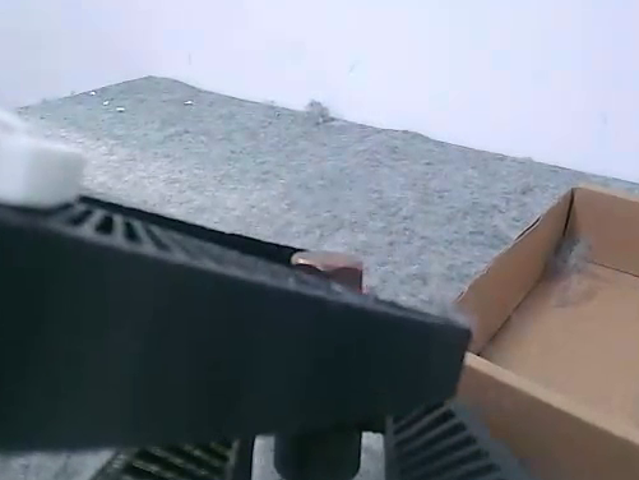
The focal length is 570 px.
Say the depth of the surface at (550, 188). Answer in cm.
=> 39.3 cm
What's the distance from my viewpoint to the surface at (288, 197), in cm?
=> 39.3 cm
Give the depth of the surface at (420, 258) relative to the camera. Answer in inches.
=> 12.4 in
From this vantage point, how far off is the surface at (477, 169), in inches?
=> 16.9 in
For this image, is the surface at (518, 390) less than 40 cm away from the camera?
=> yes
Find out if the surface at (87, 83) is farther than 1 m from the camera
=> no
